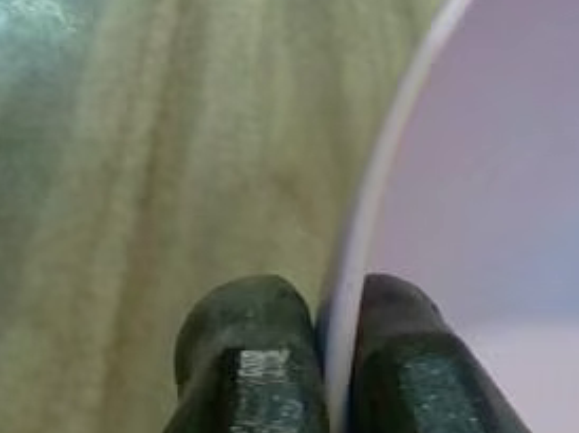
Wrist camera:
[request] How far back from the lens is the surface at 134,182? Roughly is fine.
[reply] ~18 centimetres
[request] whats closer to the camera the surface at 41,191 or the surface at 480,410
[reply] the surface at 480,410
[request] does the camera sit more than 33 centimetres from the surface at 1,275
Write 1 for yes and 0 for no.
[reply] 0
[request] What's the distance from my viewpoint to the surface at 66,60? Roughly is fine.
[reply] ~19 centimetres
